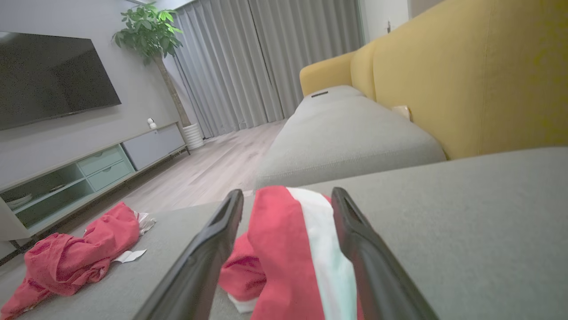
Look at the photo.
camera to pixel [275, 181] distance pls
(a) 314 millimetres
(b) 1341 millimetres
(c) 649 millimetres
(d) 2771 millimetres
c
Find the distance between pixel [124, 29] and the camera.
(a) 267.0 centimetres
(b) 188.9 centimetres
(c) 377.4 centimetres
a
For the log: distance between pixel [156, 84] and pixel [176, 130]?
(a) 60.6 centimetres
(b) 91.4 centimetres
b
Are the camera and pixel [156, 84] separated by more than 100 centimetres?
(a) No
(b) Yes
b
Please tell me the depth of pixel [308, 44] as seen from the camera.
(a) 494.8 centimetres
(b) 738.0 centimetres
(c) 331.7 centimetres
c
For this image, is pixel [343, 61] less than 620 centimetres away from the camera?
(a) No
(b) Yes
b
